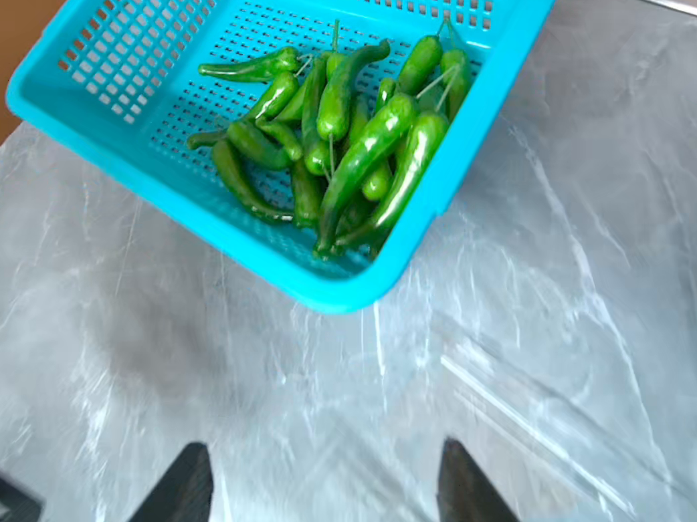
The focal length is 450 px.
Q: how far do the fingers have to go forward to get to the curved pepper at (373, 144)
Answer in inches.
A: Around 7.6 in forward.
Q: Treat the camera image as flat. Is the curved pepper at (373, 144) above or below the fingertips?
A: In the camera image, the curved pepper at (373, 144) is above the fingertips.
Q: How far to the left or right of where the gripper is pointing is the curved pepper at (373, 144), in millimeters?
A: About 28 mm to the right.
